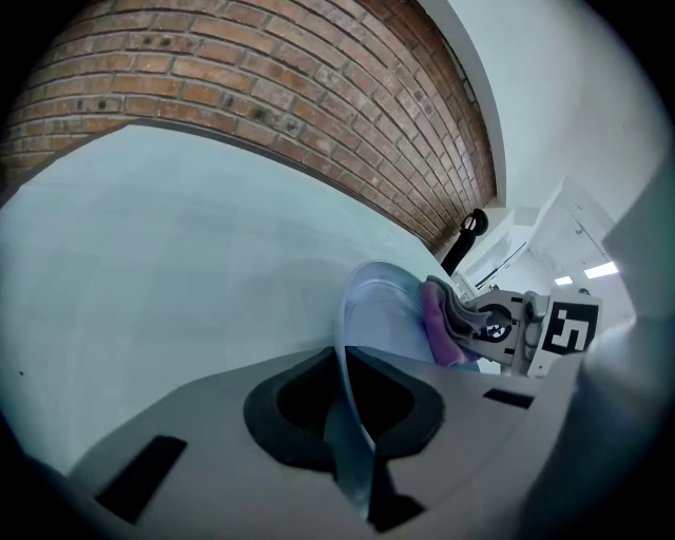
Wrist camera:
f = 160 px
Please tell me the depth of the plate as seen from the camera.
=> It's roughly 157 mm from the lens.
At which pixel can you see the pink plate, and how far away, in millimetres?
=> This image doesn't seem to have a pink plate in it.
